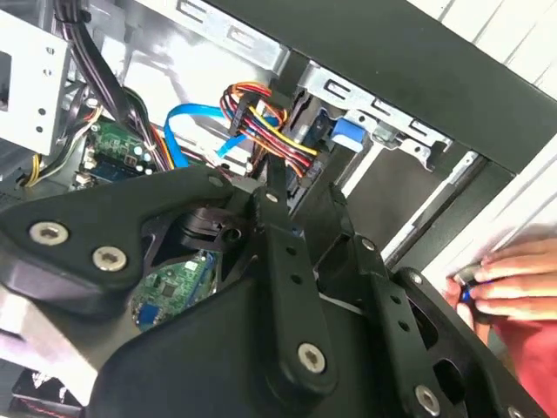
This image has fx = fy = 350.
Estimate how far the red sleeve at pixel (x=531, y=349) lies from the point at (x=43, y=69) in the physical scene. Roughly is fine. 31in
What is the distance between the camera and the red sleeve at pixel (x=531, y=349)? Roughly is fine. 24in
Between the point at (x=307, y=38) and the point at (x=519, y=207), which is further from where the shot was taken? the point at (x=519, y=207)
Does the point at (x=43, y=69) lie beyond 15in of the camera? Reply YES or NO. NO
